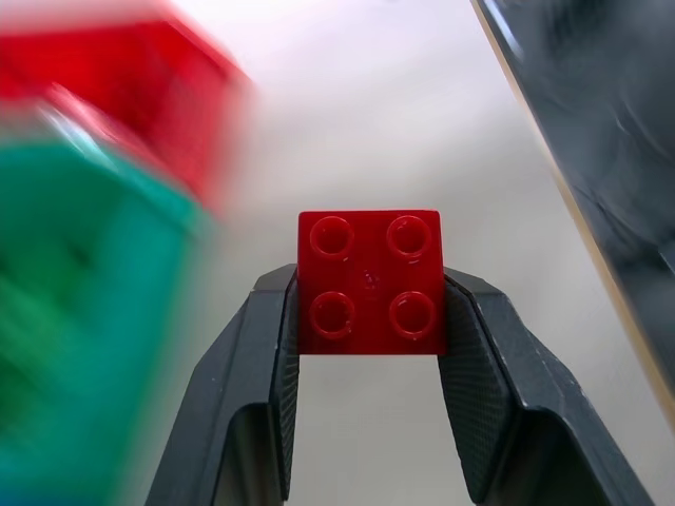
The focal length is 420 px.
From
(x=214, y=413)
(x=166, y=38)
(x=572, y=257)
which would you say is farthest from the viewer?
(x=166, y=38)

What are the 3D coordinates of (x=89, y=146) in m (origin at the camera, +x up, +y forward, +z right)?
(0.045, 0.169, -0.102)

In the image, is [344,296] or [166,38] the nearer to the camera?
[344,296]

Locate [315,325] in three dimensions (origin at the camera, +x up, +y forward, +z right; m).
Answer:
(-0.014, 0.085, -0.004)

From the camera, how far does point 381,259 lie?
88 mm

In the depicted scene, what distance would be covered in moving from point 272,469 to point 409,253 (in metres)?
0.048

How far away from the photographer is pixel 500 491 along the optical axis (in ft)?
0.210

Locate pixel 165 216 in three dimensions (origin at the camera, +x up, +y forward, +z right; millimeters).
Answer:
(17, 184, -76)

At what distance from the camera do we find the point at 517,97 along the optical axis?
0.290 m

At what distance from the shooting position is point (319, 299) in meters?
0.085

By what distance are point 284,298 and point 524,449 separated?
45 millimetres

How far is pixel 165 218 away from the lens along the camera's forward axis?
18.4 cm

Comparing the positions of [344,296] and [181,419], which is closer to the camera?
[181,419]

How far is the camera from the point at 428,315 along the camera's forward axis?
0.276 feet

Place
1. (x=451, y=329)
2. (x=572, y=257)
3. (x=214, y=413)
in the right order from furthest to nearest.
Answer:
(x=572, y=257), (x=451, y=329), (x=214, y=413)

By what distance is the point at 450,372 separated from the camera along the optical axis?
3.21 inches

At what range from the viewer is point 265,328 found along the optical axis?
6.8cm

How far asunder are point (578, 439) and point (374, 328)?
0.133 feet

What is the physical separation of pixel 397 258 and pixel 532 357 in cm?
3.3

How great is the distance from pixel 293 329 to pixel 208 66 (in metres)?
0.244

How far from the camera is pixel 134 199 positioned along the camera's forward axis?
179 mm

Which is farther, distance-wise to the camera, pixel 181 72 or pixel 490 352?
pixel 181 72
